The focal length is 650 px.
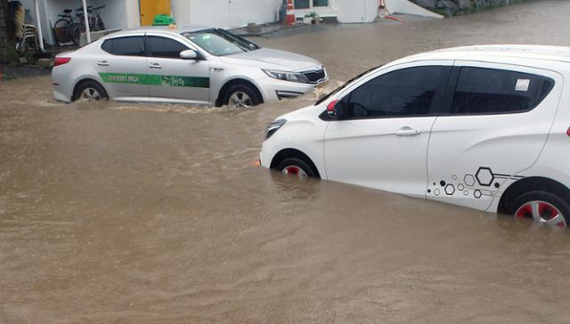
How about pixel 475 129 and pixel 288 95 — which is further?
pixel 288 95

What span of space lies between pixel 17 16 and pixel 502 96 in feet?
55.7

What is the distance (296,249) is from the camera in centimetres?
532

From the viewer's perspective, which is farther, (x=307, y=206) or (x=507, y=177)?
(x=307, y=206)

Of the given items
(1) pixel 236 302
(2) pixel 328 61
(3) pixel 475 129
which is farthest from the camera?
(2) pixel 328 61

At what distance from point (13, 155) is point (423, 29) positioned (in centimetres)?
1916

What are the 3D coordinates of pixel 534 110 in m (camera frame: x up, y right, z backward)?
(0.40, 1.95, -5.11)

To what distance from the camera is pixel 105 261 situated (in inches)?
207

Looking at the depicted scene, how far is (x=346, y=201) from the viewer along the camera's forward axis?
6.17 metres

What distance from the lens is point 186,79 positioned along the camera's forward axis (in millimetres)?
10883

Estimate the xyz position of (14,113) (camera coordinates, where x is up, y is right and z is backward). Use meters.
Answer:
(0.87, -4.87, -11.79)

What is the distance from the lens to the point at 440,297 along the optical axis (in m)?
4.38

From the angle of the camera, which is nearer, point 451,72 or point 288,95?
point 451,72

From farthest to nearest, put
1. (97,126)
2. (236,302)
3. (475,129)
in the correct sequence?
(97,126)
(475,129)
(236,302)

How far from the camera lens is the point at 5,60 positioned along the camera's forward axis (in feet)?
58.7

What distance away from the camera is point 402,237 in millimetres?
5426

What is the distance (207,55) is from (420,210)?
598 centimetres

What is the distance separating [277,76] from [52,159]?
368cm

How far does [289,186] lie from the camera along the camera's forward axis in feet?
21.9

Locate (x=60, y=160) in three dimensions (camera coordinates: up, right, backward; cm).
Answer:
(2, -290, -843)

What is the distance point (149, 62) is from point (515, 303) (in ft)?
27.3

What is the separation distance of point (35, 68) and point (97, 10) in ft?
13.4

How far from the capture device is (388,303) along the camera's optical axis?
4359mm
